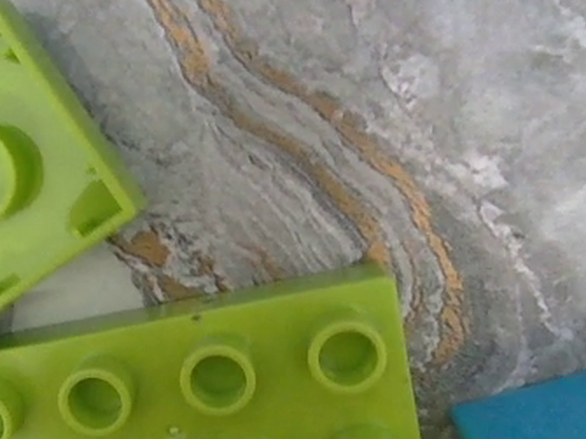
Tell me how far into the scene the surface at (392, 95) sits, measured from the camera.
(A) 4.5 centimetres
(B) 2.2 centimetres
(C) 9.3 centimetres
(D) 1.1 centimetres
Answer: C
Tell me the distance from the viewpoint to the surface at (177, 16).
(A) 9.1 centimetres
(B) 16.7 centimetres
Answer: A
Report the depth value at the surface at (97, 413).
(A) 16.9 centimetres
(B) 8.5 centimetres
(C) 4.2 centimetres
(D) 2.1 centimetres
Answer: B
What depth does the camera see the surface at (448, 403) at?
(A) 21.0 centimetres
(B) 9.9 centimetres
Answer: B
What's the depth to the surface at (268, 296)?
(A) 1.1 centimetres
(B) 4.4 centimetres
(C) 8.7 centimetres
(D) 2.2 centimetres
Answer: C
